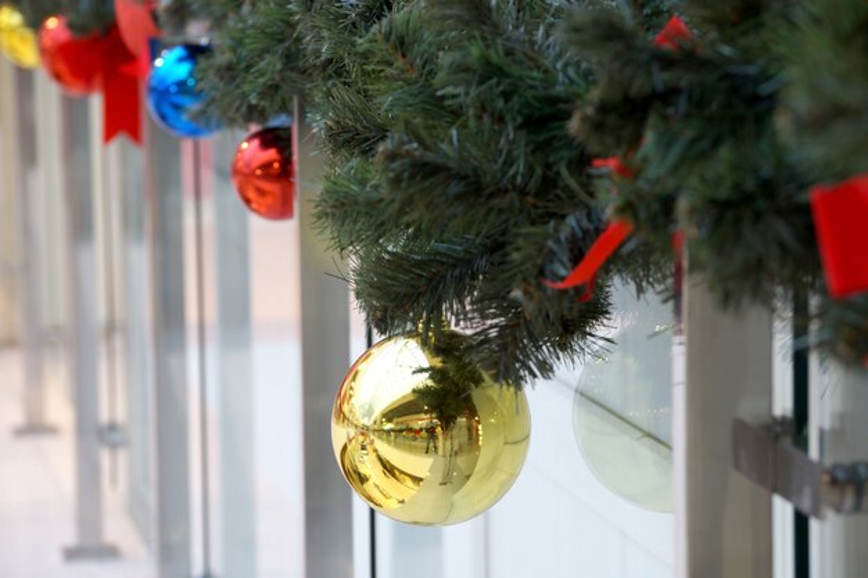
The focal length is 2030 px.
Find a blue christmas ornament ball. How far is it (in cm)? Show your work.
Position in the image: (179, 93)
Opposite edges: (171, 49), (187, 136)
Span in pixels = sqrt((187 - 171)^2 + (136 - 49)^2) = 88 px
Actual span ≈ 12.0 cm
Depth = focal length * actual span / span in pixels = 2030 * 12.0 / 88 = 276.8 cm
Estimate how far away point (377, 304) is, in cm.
175.3
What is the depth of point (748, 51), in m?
1.45
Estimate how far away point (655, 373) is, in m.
1.97
